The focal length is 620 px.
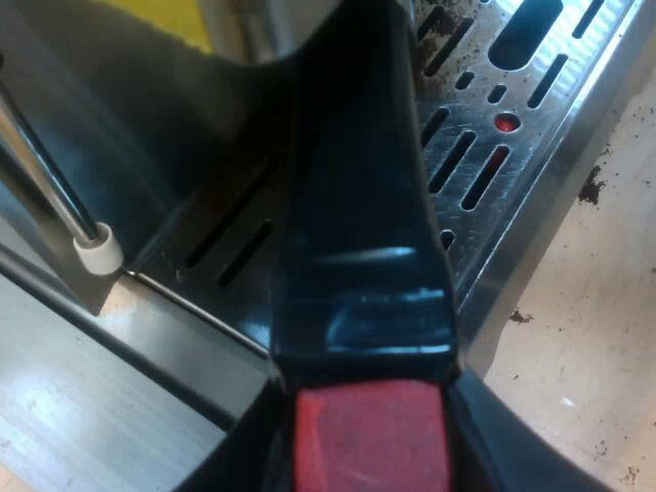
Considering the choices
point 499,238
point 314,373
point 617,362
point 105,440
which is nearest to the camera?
point 314,373

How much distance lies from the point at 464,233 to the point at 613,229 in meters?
0.106

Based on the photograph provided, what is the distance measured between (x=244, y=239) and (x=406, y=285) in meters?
0.163

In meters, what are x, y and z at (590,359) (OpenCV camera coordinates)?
(0.112, 0.043, 0.275)

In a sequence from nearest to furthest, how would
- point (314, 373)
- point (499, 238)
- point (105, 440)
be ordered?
point (314, 373) < point (105, 440) < point (499, 238)

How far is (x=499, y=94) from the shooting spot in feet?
0.898

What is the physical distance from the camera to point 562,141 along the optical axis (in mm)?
261

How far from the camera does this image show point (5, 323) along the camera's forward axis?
239 millimetres

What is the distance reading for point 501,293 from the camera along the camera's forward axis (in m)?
0.236

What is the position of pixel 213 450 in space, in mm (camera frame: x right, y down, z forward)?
(-17, 26, 85)

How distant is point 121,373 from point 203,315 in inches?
1.41

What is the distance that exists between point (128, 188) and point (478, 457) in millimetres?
169

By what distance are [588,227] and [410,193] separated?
238 millimetres

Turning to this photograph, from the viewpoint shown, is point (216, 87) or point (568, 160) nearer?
point (216, 87)

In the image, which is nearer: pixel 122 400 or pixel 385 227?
pixel 385 227

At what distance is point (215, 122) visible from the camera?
242 mm

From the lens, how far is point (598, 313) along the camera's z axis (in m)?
0.285

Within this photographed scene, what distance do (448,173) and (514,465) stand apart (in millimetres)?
190

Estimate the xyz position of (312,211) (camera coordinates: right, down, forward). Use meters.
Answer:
(-0.004, -0.008, 0.094)

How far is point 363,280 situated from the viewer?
0.088 meters

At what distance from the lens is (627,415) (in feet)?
0.862

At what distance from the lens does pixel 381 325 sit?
0.085 m

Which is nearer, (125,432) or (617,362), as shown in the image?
(125,432)
